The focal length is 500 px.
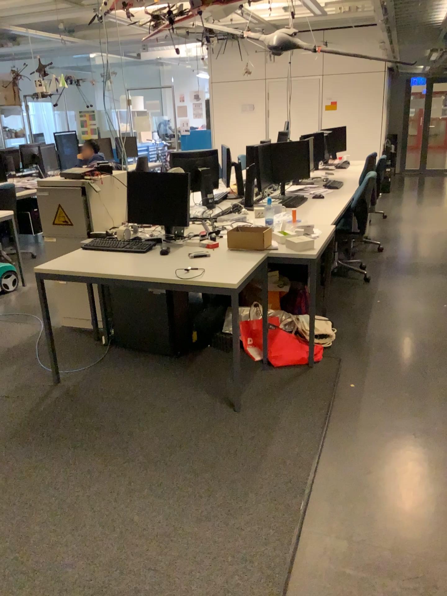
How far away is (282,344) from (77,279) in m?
1.34

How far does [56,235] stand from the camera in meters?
3.52

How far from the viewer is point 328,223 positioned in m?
3.62

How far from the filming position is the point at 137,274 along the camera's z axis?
2592 mm

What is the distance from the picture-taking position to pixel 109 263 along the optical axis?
279 cm

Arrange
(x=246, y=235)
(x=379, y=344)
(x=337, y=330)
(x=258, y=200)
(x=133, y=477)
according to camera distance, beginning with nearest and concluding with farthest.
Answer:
(x=133, y=477)
(x=246, y=235)
(x=379, y=344)
(x=337, y=330)
(x=258, y=200)

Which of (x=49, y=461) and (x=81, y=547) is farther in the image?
(x=49, y=461)

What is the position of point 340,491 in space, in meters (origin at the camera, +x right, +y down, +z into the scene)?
(0.48, 0.82, 2.05)

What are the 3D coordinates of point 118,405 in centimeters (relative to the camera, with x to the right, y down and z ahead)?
(-57, 62, 273)

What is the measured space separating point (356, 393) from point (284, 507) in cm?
97

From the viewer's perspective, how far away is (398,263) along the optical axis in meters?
4.98

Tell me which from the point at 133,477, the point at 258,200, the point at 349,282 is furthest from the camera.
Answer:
the point at 349,282

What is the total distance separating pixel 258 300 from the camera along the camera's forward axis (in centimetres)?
306

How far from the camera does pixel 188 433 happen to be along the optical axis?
247 cm

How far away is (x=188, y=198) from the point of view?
418 centimetres

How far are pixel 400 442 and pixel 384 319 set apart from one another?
153cm

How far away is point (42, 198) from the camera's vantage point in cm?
344

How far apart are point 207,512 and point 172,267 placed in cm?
124

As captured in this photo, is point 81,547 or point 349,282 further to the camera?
point 349,282

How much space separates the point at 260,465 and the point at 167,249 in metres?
1.39

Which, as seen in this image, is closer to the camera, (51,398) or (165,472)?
(165,472)

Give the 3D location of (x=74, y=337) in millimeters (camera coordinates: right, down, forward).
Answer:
(-1071, 334, 3590)

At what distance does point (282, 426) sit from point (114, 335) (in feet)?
4.91
